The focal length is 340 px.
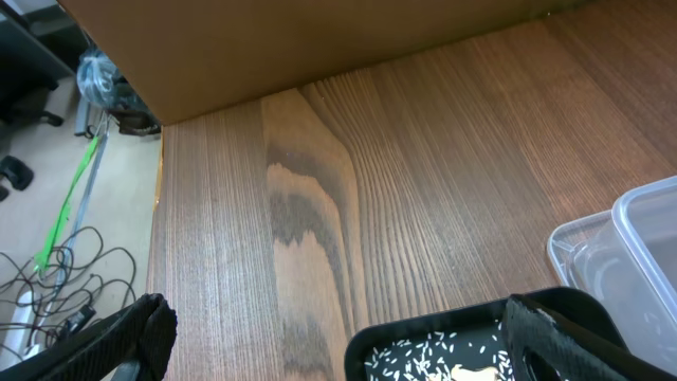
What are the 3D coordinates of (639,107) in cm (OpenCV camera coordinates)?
(30.5, -8.5, 34.6)

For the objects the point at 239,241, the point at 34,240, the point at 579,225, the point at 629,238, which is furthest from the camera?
the point at 34,240

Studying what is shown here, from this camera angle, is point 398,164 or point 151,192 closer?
point 398,164

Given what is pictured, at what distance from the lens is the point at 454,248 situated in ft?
1.03

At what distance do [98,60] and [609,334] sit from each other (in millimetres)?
1792

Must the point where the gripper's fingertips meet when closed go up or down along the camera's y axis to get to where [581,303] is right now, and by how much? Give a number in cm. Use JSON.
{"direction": "down", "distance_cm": 4.5}

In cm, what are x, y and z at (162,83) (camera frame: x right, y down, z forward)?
(-21.5, -13.1, 41.4)

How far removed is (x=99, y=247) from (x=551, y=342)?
1.63m

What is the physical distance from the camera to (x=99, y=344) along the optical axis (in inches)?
2.67

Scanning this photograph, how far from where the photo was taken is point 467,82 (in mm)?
406

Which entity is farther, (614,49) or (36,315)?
(36,315)

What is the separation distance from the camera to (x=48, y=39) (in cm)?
154.4

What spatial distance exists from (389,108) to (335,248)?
0.595 feet

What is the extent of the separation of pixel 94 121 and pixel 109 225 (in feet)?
2.24

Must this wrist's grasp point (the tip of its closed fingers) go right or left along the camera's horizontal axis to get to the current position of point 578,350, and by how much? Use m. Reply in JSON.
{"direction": "right", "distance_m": 0.047}

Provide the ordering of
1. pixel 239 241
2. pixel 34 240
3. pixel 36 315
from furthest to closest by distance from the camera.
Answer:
pixel 34 240
pixel 36 315
pixel 239 241

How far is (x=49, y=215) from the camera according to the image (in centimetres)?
149.8

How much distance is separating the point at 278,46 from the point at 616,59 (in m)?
0.38

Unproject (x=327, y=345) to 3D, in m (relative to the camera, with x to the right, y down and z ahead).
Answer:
(-0.011, 0.134, 0.297)

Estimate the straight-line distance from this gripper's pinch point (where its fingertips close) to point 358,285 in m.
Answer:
0.23

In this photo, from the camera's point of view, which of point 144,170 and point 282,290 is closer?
point 282,290

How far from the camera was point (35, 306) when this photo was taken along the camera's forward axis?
1.28 m

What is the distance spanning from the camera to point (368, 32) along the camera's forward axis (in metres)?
0.41

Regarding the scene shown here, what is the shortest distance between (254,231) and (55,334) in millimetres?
1331

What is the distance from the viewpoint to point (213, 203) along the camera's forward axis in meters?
0.39

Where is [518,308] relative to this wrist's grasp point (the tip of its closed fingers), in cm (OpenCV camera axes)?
(4.7, -0.4, -0.8)

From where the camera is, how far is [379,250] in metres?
0.33
